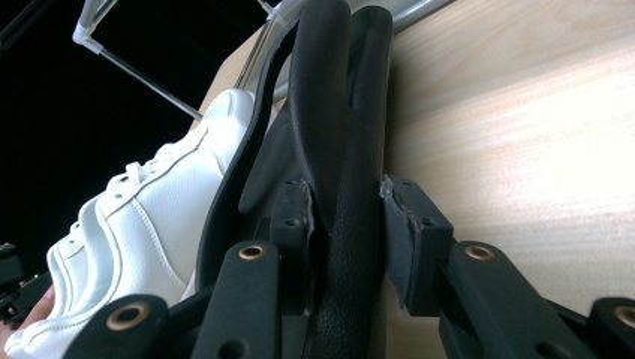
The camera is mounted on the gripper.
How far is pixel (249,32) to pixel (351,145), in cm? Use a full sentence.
Going straight from pixel (249,32) to pixel (351,145) covers 172 cm.

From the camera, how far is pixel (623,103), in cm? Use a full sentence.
The distance between the lens and pixel (623,103) is 12 cm.

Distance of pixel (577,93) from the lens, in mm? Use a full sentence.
From the lens, pixel (577,93) is about 137 mm away.

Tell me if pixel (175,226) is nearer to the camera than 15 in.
yes

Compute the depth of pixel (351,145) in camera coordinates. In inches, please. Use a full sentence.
The depth of pixel (351,145) is 5 in.

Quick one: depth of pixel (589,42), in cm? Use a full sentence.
The range from the camera to pixel (589,42) is 14 cm.

